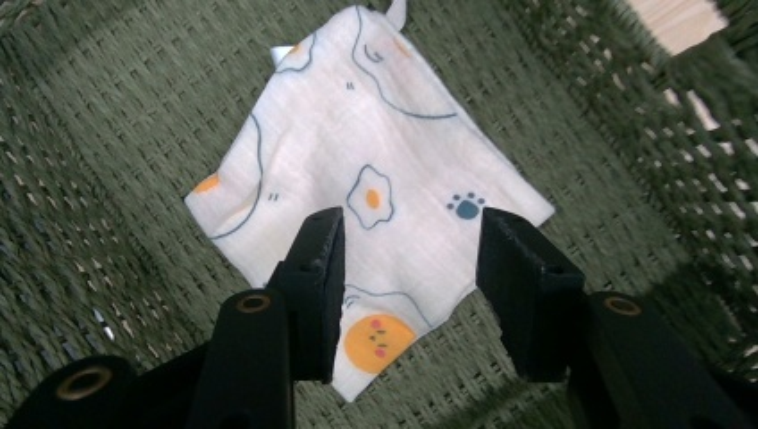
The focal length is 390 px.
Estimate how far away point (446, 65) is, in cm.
21.5
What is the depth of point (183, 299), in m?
0.230
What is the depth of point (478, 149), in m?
0.195
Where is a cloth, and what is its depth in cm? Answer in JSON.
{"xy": [376, 168], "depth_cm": 20.3}
